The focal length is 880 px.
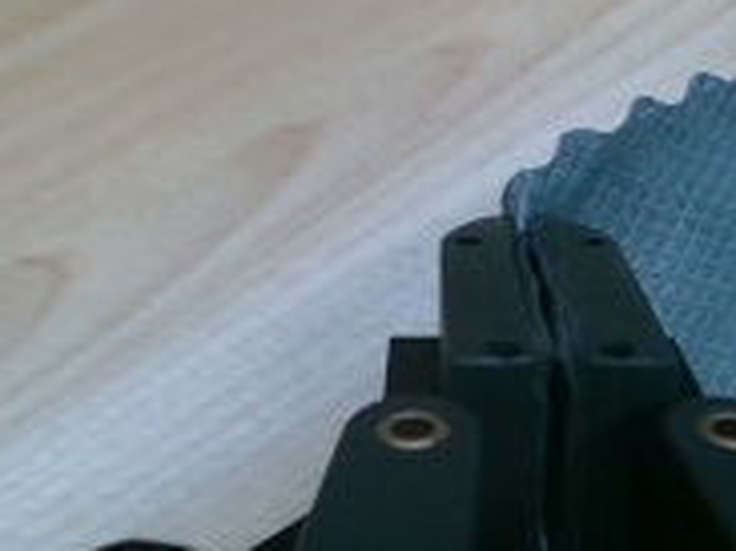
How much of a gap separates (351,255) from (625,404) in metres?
0.08

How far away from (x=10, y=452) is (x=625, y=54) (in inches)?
5.14

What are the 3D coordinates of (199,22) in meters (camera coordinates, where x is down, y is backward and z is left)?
(-0.051, -0.176, 0.033)

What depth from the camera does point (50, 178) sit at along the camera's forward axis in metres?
0.16

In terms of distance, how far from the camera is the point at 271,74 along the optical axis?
170 millimetres

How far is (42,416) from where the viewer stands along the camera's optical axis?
0.469ft

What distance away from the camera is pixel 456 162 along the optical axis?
0.16 meters

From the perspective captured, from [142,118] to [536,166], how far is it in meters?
0.07

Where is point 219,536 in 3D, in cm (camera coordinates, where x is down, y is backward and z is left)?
(3.9, -13.4, 2.2)

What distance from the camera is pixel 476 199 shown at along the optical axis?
156 millimetres

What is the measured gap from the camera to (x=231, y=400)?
143 millimetres

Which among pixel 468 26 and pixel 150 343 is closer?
pixel 150 343

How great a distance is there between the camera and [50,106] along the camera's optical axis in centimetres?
16.9

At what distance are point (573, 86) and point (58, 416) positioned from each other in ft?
0.35

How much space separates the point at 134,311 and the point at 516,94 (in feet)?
0.26

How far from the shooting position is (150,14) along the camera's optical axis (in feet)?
0.58

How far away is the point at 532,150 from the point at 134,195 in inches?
2.86

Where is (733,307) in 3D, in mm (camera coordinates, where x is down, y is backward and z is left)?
(5, -131, -57)

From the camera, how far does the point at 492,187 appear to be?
0.515 ft

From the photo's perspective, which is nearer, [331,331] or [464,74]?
[331,331]
